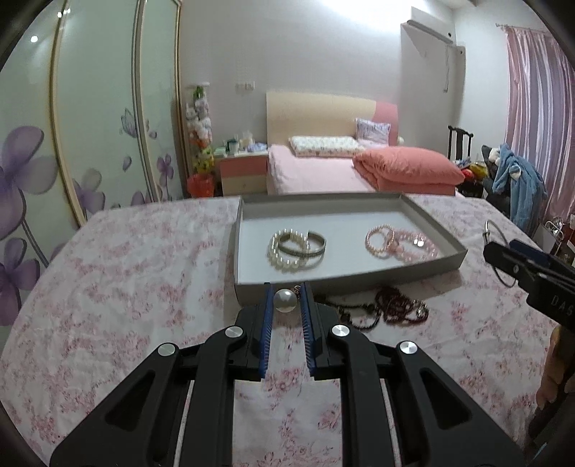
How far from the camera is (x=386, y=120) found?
2040mm

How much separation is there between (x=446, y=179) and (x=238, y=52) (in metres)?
2.103

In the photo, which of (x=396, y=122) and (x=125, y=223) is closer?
(x=125, y=223)

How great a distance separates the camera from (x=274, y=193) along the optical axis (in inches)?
59.17

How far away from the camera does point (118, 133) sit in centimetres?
90.1

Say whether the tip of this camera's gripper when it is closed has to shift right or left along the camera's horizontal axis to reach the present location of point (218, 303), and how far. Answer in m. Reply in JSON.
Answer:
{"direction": "left", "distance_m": 0.074}

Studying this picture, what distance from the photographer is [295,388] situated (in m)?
0.151

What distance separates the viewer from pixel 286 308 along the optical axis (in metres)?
0.118

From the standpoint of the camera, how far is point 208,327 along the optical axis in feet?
0.654

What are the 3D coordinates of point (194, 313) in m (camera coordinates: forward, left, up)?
(0.212, 0.098, -0.085)

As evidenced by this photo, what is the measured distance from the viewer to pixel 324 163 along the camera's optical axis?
1665 millimetres

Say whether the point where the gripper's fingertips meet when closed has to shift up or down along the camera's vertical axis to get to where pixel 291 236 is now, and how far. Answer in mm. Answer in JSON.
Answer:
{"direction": "up", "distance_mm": 31}

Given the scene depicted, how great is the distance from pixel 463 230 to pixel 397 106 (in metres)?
2.409

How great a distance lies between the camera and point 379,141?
203.4cm

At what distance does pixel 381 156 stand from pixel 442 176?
43.7 centimetres

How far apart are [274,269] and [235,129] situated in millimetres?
2108

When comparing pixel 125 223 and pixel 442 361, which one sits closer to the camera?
pixel 442 361

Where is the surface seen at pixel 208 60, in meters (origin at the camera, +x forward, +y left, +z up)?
(1.572, 0.754, 1.679)

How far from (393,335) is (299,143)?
1862 mm

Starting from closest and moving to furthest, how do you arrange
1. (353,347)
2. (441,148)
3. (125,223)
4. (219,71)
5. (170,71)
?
(353,347) < (125,223) < (170,71) < (219,71) < (441,148)

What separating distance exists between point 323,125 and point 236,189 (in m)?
1.080

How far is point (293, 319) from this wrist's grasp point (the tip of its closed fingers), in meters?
0.097

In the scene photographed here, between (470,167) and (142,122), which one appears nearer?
(142,122)

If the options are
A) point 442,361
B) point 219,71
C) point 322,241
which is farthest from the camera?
point 219,71

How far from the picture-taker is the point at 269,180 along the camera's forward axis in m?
1.813

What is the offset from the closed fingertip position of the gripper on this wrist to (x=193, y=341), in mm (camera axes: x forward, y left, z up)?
(53, 90, -70)

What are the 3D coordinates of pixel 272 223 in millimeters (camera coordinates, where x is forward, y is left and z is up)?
(363, 22, 16)
